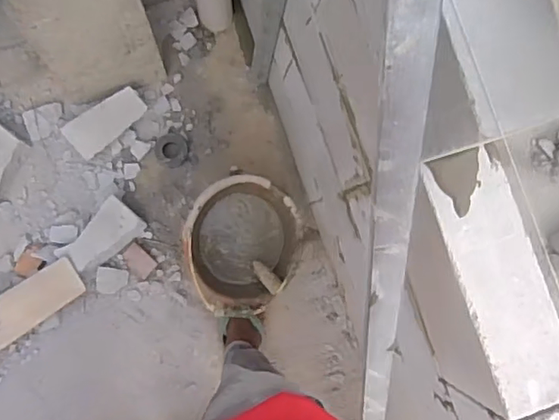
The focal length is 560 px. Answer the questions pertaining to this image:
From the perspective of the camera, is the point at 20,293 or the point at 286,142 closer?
the point at 20,293

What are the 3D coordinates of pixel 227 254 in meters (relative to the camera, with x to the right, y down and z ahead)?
(-0.118, 0.098, 1.255)

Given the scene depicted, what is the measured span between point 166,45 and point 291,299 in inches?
27.90

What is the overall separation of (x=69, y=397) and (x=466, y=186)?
1.118m

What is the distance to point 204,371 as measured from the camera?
1.383m

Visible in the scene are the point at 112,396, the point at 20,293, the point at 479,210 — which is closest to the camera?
the point at 479,210

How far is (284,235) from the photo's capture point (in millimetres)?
1249

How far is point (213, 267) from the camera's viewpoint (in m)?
1.255

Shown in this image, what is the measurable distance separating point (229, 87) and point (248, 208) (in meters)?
0.343

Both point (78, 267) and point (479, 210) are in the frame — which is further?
point (78, 267)

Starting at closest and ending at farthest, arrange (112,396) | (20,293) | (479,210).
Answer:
(479,210) < (20,293) < (112,396)

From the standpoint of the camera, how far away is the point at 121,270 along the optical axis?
1360mm

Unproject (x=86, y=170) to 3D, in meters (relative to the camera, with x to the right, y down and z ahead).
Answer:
(-0.471, -0.098, 1.346)

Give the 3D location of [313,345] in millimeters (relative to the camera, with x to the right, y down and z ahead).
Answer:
(83, 334, 1406)

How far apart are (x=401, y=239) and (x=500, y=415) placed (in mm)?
307

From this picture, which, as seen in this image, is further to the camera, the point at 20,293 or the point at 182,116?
the point at 182,116

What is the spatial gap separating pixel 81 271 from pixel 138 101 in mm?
424

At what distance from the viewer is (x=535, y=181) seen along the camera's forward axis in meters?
1.492

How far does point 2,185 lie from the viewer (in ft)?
4.323

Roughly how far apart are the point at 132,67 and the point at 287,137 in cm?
40.7

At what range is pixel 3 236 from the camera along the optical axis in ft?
4.419

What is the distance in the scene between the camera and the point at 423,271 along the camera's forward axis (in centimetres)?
77.5

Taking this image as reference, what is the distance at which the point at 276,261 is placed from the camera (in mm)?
1251
